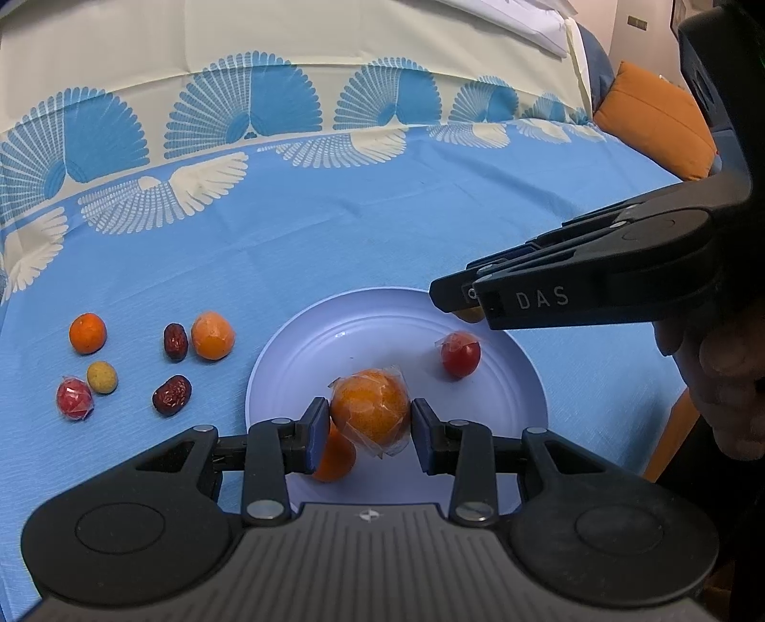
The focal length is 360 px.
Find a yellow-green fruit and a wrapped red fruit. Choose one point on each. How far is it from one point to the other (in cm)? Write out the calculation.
Yellow-green fruit: at (102, 377), depth ≈ 21.2 cm
Wrapped red fruit: at (460, 354), depth ≈ 24.8 cm
Difference across the image ≈ 27.1 cm
Depth difference = 24.8 - 21.2 = 3.6 cm
Straight-line distance = sqrt(difference across the image^2 + depth difference^2) = sqrt(27.1^2 + 3.6^2) = 27.3 cm
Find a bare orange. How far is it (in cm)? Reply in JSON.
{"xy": [335, 462], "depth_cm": 18.5}
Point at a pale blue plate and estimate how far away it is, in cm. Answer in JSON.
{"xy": [383, 335], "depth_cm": 28.1}
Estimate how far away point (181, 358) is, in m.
0.250
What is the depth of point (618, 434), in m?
0.226
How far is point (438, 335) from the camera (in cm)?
28.3
